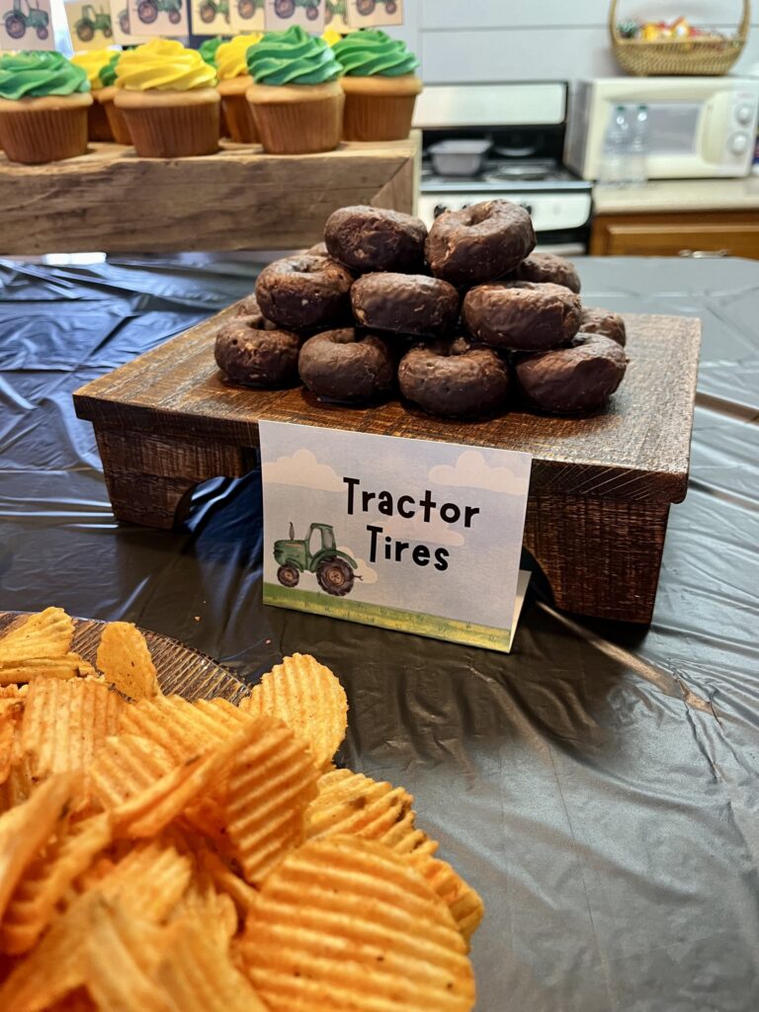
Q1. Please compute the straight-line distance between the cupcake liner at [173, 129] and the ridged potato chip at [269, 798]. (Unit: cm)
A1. Around 61.3 cm

